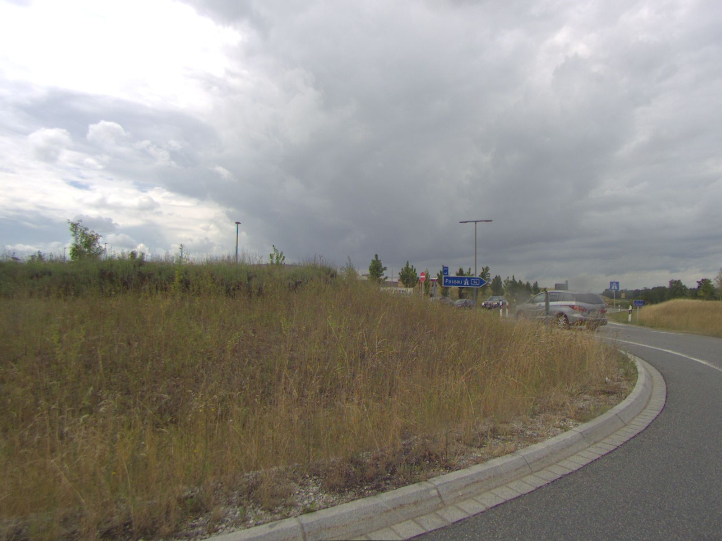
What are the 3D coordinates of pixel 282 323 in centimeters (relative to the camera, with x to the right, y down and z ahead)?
(-126, 82, 714)

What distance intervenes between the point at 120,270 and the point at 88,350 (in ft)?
12.1

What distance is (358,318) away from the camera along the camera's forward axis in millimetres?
8358

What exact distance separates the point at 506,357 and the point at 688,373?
3.04 meters

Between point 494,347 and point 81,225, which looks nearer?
point 494,347

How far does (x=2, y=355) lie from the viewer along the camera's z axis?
5216 millimetres

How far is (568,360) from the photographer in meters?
6.70

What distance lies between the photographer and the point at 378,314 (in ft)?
26.9

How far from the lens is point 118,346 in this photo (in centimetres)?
545

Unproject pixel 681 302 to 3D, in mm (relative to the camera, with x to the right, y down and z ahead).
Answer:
(25388, 2433, 34666)

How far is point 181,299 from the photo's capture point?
8.12 meters

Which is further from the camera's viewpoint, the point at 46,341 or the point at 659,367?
the point at 659,367

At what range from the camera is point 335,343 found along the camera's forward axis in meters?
6.65

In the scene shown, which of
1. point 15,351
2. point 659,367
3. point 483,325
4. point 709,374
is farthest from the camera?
point 483,325

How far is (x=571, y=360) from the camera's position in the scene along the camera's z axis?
7.18 meters

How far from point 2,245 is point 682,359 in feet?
46.9

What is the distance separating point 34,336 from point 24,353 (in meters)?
0.71

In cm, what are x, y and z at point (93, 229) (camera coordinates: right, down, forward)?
(-727, -107, 1224)

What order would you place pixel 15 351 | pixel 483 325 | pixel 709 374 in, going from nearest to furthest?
1. pixel 15 351
2. pixel 709 374
3. pixel 483 325

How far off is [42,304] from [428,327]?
6935 mm

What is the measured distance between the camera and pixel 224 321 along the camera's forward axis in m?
6.71

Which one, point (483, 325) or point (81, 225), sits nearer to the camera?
point (483, 325)

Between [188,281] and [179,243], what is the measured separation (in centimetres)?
84
